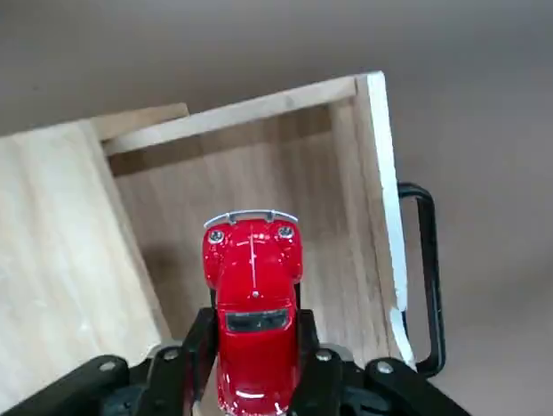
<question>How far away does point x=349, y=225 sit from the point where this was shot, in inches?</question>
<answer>10.6 in</answer>
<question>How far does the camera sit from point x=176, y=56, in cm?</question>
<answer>33.2 cm</answer>
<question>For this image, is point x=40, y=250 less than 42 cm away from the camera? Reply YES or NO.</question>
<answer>YES</answer>
